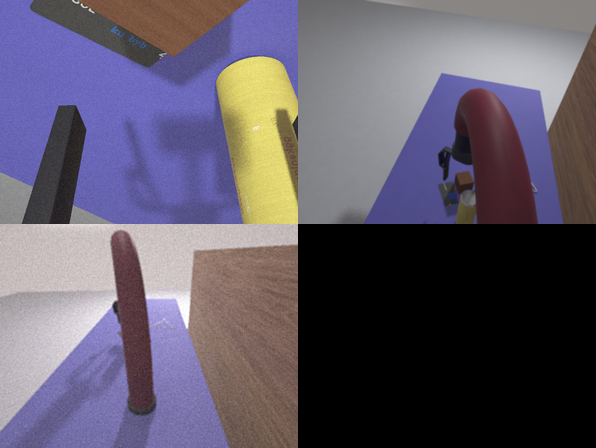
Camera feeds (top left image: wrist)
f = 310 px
Query: How far does the arm still need to advance before the fingertips are even with the card (millimetres)? Reply in plain English.
Result: 67 mm from the fingertips.
Query: how far till the fingertips are even with the can
Report lengths in millimetres. Reply in plain English.
Result: Close to 5 mm.
Query: Left of the end effector or right of it, where's the card? Reply in plain English.
Result: Left, as far as I can tell.
